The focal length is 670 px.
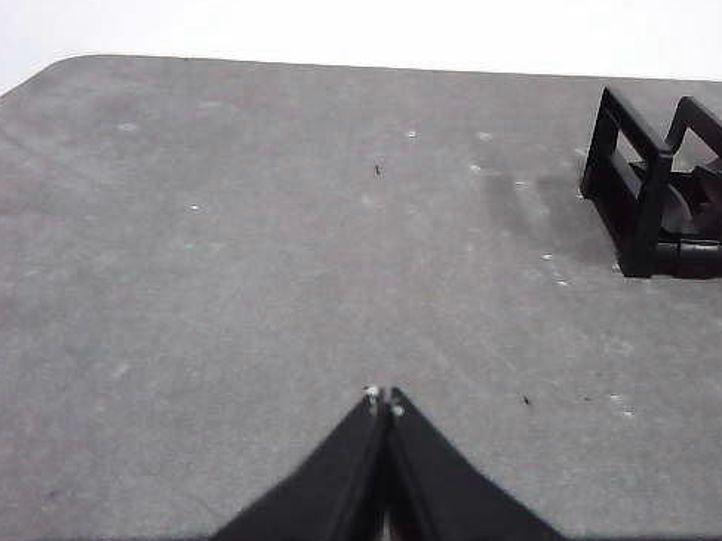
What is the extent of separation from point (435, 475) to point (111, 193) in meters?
0.417

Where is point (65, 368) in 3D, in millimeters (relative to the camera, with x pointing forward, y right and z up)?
(315, -135, -45)

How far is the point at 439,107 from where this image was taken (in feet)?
2.070

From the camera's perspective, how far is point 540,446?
0.280m

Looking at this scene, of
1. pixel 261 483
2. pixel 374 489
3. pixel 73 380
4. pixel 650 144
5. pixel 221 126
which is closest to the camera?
pixel 374 489

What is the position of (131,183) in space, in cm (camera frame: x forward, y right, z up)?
(47.7, -16.0, 6.1)

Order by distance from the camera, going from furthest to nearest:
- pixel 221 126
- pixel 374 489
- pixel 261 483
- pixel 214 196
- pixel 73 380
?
1. pixel 221 126
2. pixel 214 196
3. pixel 73 380
4. pixel 261 483
5. pixel 374 489

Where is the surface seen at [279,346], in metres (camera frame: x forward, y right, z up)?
(0.331, -0.040, -0.037)

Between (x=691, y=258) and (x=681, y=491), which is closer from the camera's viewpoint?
(x=681, y=491)

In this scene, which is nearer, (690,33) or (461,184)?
(461,184)

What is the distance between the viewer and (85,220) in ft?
1.410

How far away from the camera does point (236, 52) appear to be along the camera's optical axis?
736mm

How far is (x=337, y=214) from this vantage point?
446 millimetres

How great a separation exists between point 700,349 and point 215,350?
24.2cm

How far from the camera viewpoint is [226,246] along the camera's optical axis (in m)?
0.408

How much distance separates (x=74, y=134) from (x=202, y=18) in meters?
0.240

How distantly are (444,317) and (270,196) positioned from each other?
171 mm

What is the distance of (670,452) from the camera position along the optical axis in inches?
10.97

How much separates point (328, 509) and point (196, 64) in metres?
0.699

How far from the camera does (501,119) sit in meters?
0.608

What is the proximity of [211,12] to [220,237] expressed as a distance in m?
0.396

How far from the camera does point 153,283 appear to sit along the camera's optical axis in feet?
1.228
